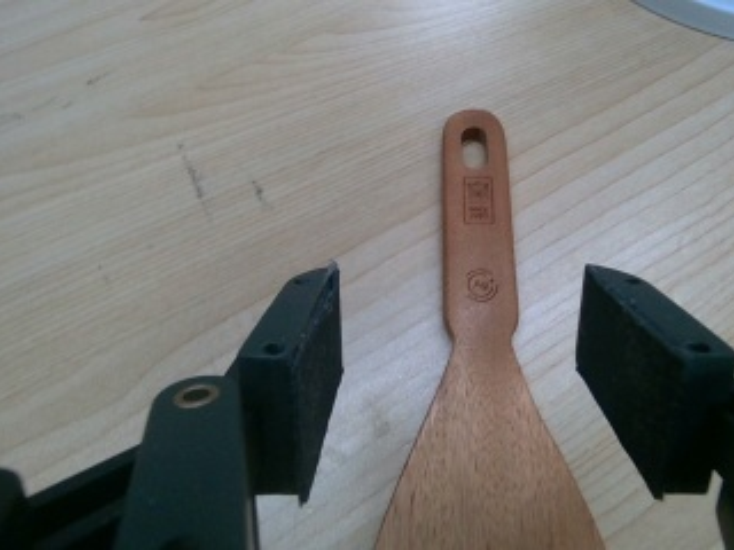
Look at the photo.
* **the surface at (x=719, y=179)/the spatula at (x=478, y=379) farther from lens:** the surface at (x=719, y=179)
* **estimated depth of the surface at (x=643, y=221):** 180mm
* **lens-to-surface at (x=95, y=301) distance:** 187mm
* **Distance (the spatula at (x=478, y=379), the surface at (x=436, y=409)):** 16mm
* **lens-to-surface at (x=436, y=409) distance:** 153mm
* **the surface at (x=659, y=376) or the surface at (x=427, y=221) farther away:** the surface at (x=427, y=221)
